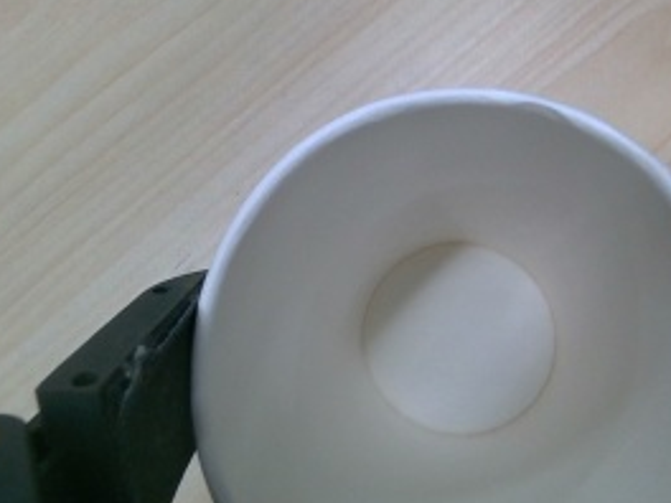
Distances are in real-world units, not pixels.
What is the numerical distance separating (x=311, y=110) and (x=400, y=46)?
0.035 m

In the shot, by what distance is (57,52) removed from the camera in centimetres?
19.5

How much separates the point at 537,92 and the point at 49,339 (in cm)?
17.5

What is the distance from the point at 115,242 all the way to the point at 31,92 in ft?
0.196

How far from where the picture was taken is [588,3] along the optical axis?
0.171 m

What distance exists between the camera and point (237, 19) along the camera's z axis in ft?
0.617

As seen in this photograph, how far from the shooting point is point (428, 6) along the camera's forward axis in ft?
0.587

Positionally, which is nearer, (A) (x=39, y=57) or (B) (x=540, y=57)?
(B) (x=540, y=57)

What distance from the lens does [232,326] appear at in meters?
0.085

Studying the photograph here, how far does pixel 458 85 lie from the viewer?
17.5 centimetres

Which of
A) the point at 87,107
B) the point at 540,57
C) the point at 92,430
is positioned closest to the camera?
the point at 92,430

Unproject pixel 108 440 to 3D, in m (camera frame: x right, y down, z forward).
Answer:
(-0.026, 0.022, 0.065)

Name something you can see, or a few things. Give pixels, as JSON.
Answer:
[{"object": "cup", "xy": [468, 341]}]

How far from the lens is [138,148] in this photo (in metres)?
0.188

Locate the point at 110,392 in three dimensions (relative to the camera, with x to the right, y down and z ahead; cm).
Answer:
(-2.5, 1.6, 6.5)

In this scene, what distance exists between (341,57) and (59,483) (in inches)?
5.91

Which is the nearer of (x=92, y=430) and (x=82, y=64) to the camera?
(x=92, y=430)

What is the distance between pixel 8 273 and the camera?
19.0 centimetres
